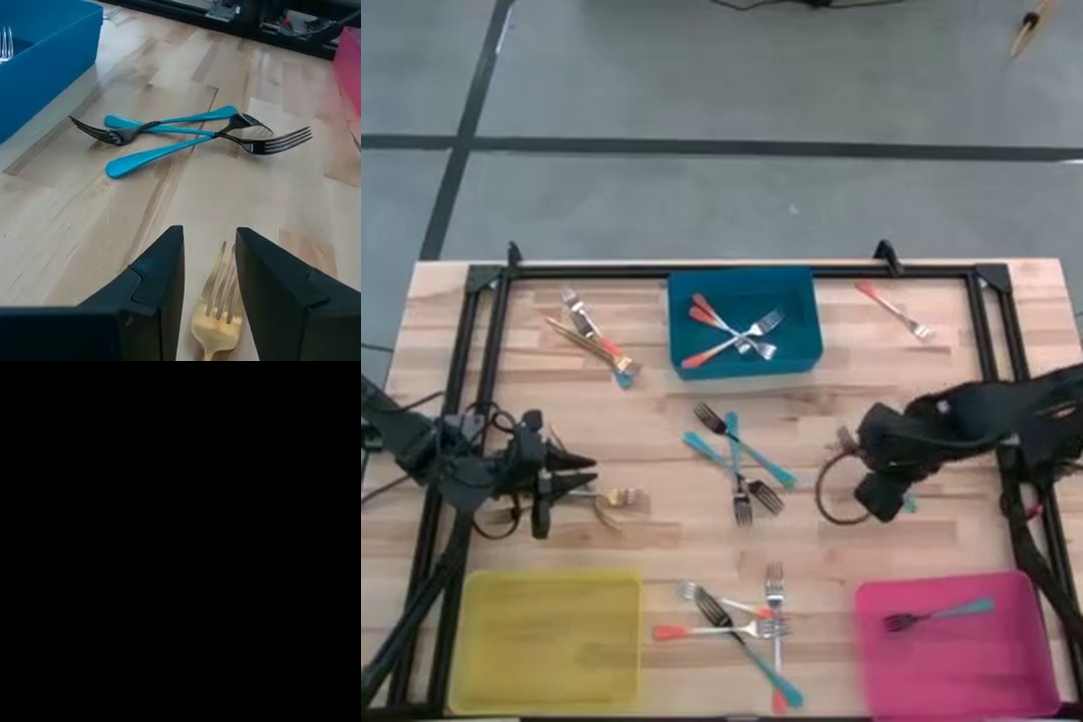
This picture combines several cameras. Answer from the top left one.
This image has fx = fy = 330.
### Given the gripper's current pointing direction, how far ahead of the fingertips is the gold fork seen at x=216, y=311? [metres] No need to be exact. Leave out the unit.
0.06

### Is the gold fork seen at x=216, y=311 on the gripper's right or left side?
right

